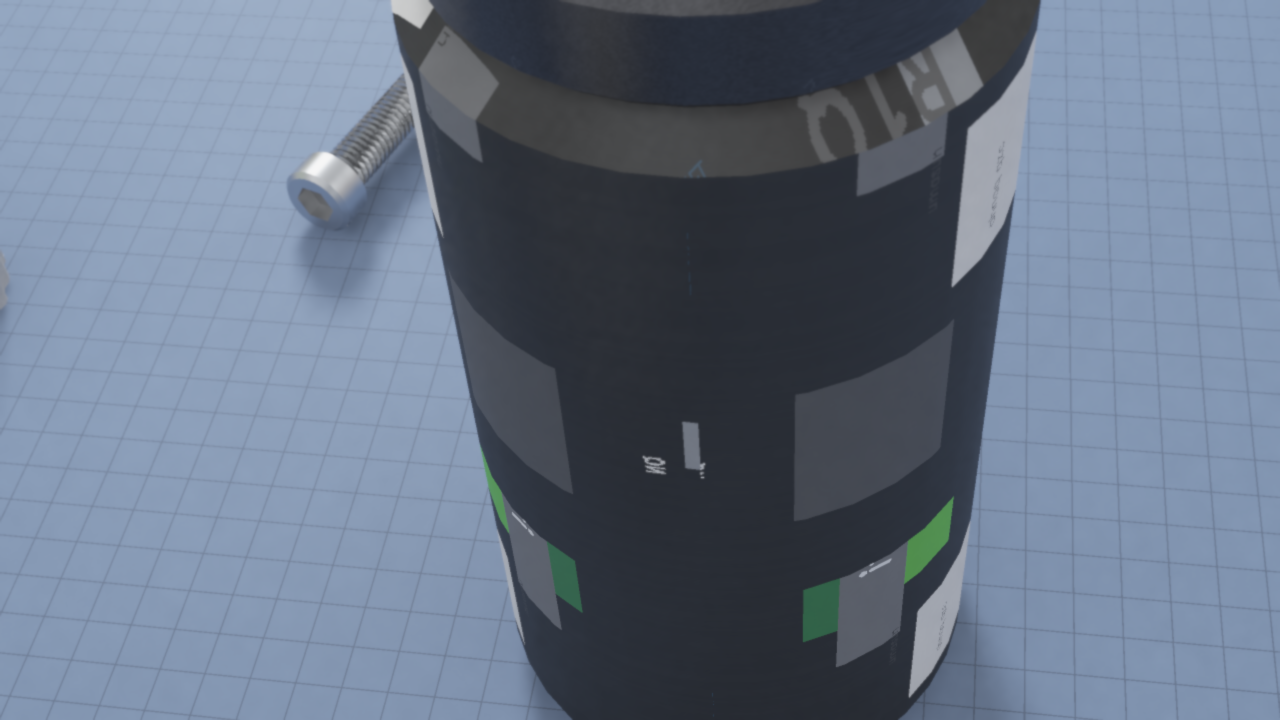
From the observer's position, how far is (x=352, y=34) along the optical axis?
0.412m

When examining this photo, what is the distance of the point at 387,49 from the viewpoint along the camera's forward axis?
40.8 centimetres

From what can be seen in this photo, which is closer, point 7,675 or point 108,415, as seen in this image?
point 7,675

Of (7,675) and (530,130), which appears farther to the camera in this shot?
(7,675)

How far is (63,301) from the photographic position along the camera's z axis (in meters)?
0.360

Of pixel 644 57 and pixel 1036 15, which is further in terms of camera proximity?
pixel 1036 15

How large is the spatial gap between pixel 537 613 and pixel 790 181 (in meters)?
0.107

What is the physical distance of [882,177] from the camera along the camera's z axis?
18.4cm

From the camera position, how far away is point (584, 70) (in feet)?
0.578

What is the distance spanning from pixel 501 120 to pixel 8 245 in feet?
0.724

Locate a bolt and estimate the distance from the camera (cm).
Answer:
[351,162], 36.5 cm

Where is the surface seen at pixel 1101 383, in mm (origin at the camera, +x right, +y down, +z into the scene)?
(86, 4, 329)

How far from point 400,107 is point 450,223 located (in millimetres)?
173

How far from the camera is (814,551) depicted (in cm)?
23.0

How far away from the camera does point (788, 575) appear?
0.233 meters

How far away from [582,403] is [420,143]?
0.037 meters

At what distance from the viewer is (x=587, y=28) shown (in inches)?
6.76

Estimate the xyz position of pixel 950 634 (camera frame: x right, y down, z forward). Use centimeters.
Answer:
(5.0, 4.4, 28.3)
